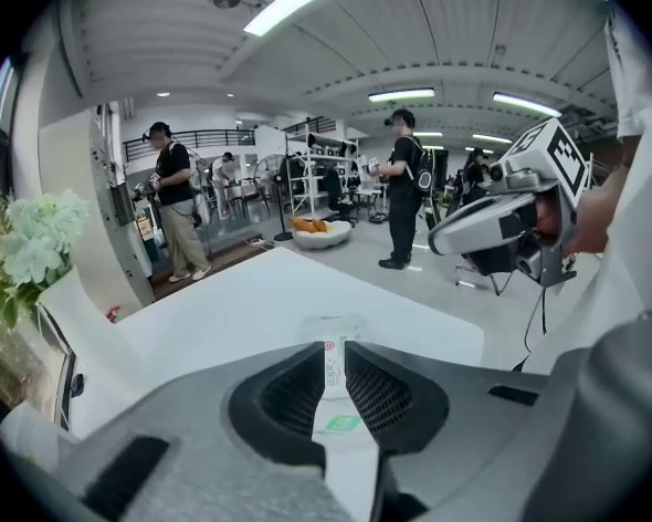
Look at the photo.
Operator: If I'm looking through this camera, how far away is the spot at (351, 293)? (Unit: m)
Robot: Somewhere near 0.41 m.
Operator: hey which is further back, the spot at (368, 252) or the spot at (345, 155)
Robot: The spot at (345, 155), it's more distant.
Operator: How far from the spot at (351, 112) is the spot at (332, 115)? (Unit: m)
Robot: It comes to 0.56 m.
